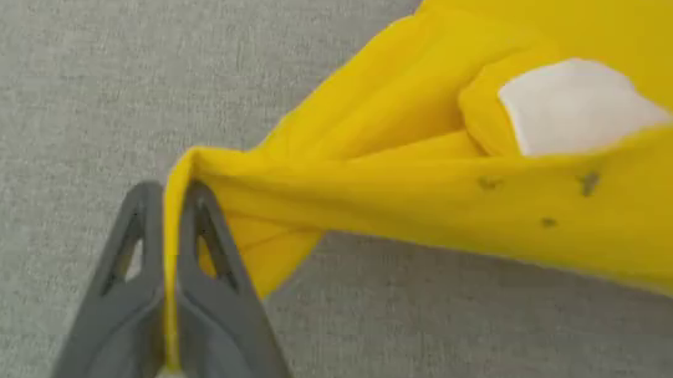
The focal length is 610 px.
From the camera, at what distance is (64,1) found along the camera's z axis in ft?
0.75

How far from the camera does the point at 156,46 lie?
223mm

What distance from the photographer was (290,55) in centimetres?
23.3

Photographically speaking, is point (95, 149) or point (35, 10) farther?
point (35, 10)

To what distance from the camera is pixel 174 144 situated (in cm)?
20.0

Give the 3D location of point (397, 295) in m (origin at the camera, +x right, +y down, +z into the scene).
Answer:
(0.017, 0.031, 0.196)

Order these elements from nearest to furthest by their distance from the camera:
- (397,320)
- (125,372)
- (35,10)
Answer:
(125,372) → (397,320) → (35,10)

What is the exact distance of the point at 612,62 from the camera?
235 mm

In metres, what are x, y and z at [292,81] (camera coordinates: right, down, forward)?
(-0.016, -0.039, 0.225)

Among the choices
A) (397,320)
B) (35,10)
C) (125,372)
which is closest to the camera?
(125,372)

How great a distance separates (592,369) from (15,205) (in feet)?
0.58

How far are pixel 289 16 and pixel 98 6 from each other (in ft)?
0.26

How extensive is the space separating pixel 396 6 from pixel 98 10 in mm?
124

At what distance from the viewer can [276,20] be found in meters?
0.24

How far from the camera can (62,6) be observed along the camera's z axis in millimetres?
226

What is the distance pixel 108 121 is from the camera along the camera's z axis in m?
0.20

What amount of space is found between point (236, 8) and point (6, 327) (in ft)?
0.49

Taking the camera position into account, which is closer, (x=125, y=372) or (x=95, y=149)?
(x=125, y=372)

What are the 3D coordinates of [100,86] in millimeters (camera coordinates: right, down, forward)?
(-85, -36, 208)

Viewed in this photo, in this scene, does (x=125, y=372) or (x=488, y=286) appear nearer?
(x=125, y=372)

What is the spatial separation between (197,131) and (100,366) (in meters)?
0.15

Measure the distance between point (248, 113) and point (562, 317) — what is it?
11.5cm

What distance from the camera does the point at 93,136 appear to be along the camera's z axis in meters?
0.20
